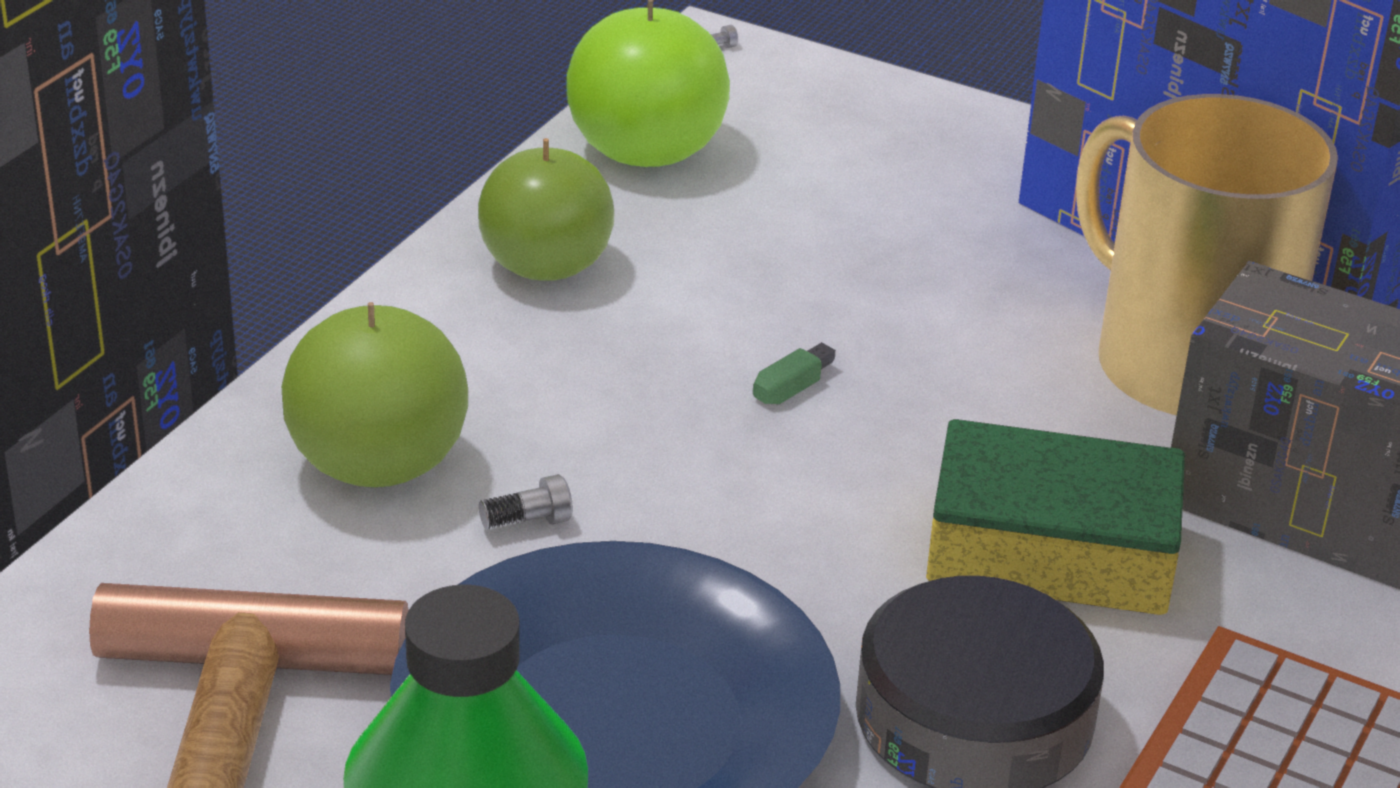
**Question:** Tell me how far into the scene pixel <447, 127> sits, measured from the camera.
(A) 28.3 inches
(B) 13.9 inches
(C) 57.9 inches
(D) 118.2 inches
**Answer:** (D) 118.2 inches

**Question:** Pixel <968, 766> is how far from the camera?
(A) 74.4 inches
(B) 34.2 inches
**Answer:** (B) 34.2 inches

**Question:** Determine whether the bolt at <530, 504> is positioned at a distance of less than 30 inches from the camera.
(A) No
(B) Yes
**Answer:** (A) No

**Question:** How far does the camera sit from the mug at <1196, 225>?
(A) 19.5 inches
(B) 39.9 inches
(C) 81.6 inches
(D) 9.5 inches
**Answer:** (B) 39.9 inches

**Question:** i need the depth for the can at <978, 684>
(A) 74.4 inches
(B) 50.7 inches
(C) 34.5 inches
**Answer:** (C) 34.5 inches

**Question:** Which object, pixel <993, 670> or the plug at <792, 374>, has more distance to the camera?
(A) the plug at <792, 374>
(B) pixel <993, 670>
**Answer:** (A) the plug at <792, 374>

